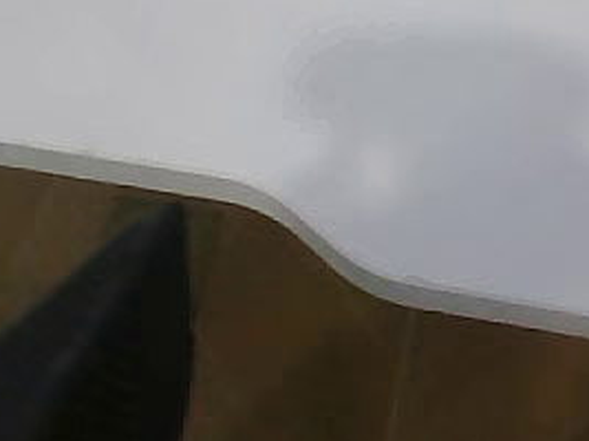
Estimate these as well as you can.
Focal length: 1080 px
Compare the depth of the spot at (87,226) and the spot at (470,259); which is closer to the camera? The spot at (470,259).
The spot at (261,117) vs the spot at (65,424), which is nearer the lens? The spot at (65,424).
the spot at (413,47) further than 90 cm from cam No.
Which is farther away in this picture, the spot at (29,285) or the spot at (305,168)? The spot at (29,285).
For the log: distance between the spot at (413,47) and the spot at (29,285), in centimeters? 98.3 cm.
